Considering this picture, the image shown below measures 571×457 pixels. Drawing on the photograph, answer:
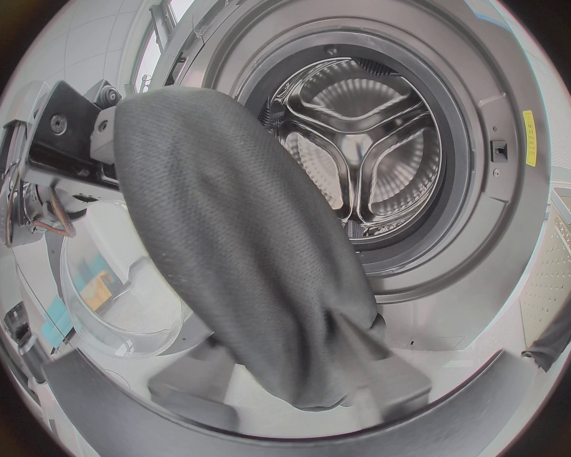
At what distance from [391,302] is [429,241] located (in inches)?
5.08

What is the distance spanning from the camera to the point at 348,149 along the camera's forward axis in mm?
375

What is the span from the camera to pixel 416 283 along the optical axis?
0.176 metres

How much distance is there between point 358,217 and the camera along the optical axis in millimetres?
493

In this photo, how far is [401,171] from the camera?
1.166 feet

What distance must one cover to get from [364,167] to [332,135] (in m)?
0.125

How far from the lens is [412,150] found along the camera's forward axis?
307 mm

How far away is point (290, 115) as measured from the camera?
16.39 inches

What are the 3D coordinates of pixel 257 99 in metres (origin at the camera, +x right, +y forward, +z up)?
(-0.040, 0.172, 0.176)

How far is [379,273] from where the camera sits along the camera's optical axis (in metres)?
0.203

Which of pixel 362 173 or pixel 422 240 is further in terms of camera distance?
pixel 362 173

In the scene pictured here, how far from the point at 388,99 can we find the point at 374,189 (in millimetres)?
252

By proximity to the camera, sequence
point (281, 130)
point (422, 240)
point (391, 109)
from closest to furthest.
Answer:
point (422, 240), point (391, 109), point (281, 130)

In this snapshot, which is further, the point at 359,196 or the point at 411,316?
the point at 359,196

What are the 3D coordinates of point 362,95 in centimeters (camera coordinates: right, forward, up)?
(19.1, 28.8, 33.2)

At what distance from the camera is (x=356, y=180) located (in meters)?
0.417

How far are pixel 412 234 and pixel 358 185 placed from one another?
271mm

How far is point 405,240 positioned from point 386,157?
0.269 metres

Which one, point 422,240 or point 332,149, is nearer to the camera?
point 422,240

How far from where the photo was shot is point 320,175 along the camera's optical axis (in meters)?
0.480

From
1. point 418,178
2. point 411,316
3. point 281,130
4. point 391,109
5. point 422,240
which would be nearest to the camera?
point 422,240

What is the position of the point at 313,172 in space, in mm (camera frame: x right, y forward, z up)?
(87, 488, 183)

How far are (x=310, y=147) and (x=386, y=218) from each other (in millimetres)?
333
